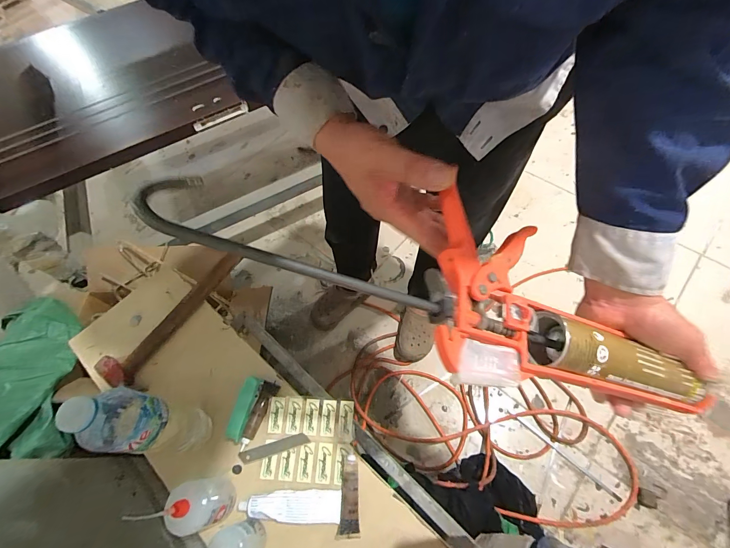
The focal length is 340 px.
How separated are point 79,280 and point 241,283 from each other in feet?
1.493

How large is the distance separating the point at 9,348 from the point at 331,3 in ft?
3.094

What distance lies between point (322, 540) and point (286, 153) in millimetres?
1408

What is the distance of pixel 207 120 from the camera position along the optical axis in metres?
0.946

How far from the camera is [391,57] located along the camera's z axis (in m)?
0.262

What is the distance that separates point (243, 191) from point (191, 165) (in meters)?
0.284

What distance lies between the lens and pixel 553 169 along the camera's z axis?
1290 mm

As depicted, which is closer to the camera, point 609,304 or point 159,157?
point 609,304

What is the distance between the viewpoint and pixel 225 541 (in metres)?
0.385

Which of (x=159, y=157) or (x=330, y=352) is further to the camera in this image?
(x=159, y=157)

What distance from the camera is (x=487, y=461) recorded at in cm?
84.9

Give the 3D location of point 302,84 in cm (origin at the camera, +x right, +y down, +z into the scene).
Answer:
(-5.7, -17.2, 30.5)

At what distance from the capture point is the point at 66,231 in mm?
1065

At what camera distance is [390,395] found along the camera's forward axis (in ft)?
3.251

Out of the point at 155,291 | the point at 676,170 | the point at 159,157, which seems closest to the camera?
the point at 676,170

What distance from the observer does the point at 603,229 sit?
30.9cm

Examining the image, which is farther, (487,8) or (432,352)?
(432,352)

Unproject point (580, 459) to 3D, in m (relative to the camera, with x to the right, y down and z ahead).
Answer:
(0.562, 0.483, 0.877)

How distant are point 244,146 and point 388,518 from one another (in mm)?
1509

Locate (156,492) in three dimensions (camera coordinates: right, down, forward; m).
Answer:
(-0.439, 0.459, 0.706)

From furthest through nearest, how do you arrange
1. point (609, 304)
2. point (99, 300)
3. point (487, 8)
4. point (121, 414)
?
point (99, 300) → point (121, 414) → point (609, 304) → point (487, 8)

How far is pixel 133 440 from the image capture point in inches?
14.28

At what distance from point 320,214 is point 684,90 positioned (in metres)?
1.190
